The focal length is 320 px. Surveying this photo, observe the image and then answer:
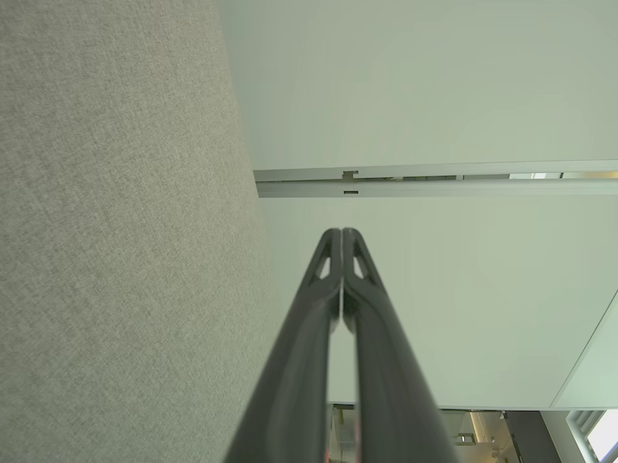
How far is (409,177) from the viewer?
71.9 centimetres

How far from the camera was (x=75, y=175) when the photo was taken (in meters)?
0.169

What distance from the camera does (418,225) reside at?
0.773 metres

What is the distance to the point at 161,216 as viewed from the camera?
23.4 cm

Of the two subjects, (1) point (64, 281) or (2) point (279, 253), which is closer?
(1) point (64, 281)

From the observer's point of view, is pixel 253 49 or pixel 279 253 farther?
pixel 279 253

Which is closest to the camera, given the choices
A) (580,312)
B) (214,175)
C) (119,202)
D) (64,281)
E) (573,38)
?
(64,281)

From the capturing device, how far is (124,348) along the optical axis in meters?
0.202

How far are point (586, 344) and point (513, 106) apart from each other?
0.888 meters

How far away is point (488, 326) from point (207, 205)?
96.7 cm

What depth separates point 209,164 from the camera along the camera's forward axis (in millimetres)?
301

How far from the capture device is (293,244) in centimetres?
85.2

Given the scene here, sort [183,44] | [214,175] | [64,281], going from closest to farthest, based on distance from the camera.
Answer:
[64,281]
[183,44]
[214,175]

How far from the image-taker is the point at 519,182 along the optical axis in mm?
690

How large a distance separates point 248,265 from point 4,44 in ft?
0.946

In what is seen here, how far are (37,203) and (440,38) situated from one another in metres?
0.650

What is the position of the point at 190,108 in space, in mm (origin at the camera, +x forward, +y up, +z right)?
(271, 105, -101)

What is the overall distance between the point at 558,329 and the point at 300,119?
0.992m

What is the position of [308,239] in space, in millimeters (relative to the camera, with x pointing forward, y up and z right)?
(836, -20, 0)

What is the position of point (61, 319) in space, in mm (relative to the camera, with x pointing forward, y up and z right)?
(164, -44, -124)

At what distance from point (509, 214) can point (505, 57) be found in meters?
0.359

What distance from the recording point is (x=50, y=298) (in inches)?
6.24

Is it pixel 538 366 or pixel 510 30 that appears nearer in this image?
pixel 510 30
